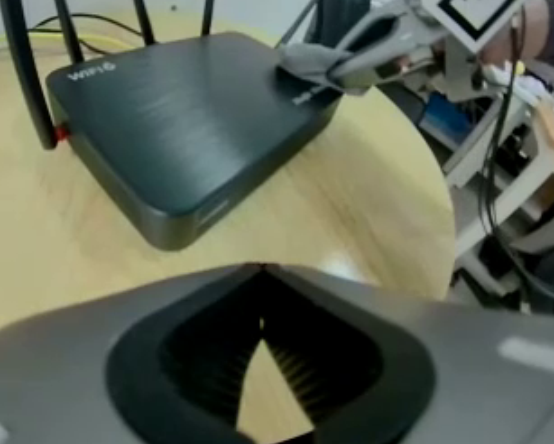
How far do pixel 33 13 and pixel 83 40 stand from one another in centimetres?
16.5

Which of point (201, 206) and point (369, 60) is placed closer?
point (201, 206)

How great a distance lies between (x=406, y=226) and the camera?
237 mm

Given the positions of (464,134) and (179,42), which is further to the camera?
(464,134)

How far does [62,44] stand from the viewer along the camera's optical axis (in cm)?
22.4

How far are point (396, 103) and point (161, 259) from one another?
109.9 centimetres

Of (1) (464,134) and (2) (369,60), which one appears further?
(1) (464,134)

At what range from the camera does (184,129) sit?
16.0 centimetres

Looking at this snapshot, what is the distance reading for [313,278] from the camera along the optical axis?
11.1 centimetres

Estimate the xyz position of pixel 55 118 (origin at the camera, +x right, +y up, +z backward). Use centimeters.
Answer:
(-16.4, 6.6, -15.3)

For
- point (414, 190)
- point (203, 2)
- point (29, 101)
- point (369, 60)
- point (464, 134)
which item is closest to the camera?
point (29, 101)

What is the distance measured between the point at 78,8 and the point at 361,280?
1.747 feet

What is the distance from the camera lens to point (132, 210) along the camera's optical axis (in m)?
0.142

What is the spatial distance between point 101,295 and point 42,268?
0.039 meters

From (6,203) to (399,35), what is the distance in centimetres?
33.2

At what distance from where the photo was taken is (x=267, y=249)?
18.5cm

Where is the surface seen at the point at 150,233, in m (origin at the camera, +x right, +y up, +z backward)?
(-0.069, -0.009, -0.145)

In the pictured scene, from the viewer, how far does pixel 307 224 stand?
0.683 feet

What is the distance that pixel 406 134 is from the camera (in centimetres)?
33.2

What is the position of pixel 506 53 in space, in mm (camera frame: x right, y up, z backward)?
(213, 134, -174)

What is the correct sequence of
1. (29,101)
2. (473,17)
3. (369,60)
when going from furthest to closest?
1. (369,60)
2. (473,17)
3. (29,101)

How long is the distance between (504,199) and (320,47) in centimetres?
83.1

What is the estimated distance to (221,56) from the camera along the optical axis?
0.754 feet
